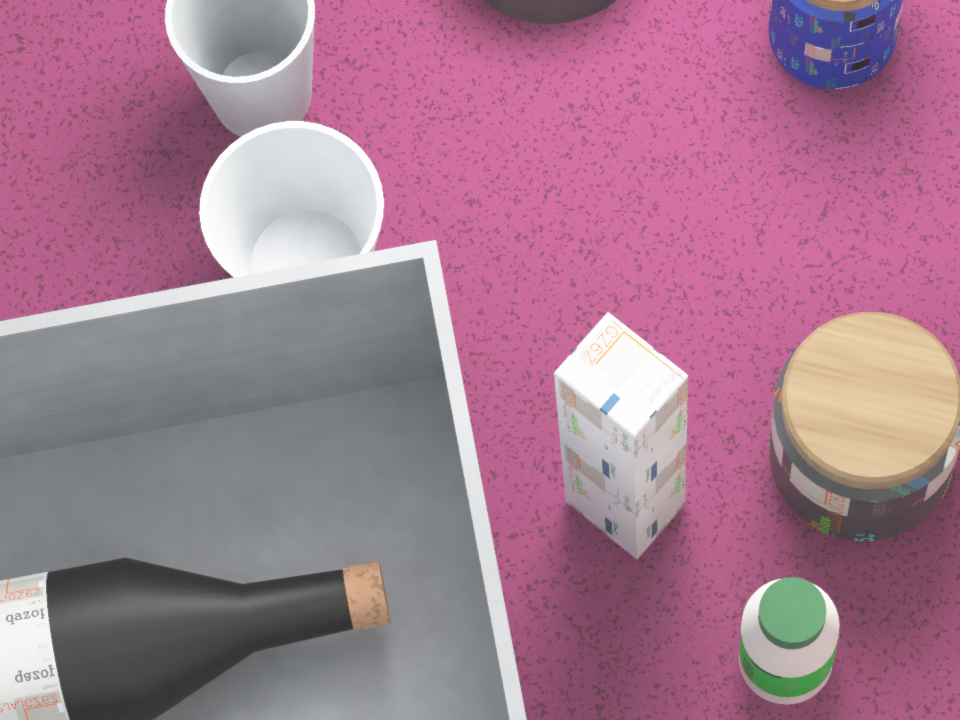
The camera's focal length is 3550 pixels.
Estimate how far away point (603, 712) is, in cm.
166.2
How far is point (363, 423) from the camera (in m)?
1.709
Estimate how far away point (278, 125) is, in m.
1.677
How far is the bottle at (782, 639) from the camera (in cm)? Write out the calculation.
Real size: about 4.4 cm
Endpoints: (740, 636), (836, 644)
Size in the image = sqrt((836 - 740)^2 + (644 - 636)^2) = 96 px
Distance = focal length * real size / size in the image = 3550 * 4.4 / 96 = 162.7 cm
